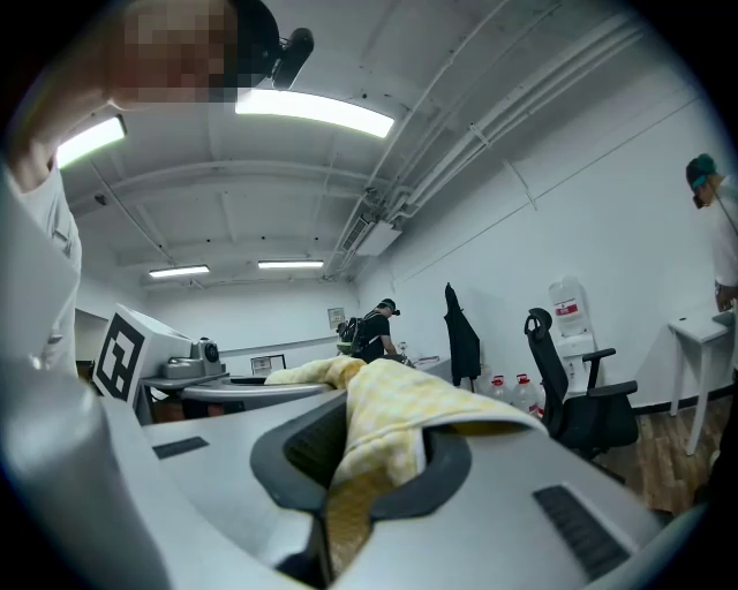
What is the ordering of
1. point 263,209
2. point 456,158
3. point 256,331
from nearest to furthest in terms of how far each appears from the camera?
point 456,158 → point 263,209 → point 256,331

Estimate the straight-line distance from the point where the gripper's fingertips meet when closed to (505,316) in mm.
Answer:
1951

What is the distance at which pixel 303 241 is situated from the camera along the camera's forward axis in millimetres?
3172

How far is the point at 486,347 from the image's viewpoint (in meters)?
1.671

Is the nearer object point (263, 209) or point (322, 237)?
point (263, 209)

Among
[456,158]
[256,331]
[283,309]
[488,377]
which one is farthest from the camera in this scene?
[283,309]

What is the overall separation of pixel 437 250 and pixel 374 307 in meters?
2.057

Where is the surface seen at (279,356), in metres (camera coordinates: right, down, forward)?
(-1.676, 1.064, 2.928)

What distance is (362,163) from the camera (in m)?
1.925

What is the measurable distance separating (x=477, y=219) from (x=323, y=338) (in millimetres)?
3711

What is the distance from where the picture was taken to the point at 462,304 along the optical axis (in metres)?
1.952

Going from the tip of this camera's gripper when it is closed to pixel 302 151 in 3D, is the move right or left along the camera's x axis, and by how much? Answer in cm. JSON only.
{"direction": "left", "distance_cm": 79.0}

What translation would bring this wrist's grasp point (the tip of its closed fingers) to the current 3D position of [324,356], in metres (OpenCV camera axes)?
(-1.034, 1.265, 3.709)

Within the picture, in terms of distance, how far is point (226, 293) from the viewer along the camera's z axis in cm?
314.6

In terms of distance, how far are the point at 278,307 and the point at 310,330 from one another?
0.901 m

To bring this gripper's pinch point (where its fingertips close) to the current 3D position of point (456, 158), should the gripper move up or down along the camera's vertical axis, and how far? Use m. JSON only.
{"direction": "up", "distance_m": 1.451}

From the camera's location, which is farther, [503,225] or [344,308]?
[344,308]

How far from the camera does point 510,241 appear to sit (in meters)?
1.382

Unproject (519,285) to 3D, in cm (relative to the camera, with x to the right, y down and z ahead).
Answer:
(142.4, -13.7, 134.6)

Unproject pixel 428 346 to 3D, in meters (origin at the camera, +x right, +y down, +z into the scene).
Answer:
(0.873, 0.698, 2.463)

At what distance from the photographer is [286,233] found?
9.317ft

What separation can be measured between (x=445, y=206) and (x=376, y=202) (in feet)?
3.208

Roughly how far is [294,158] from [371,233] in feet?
4.785

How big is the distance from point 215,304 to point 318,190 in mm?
3206

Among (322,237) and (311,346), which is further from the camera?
(311,346)

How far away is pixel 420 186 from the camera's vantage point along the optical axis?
64.84 inches

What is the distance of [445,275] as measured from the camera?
2164mm
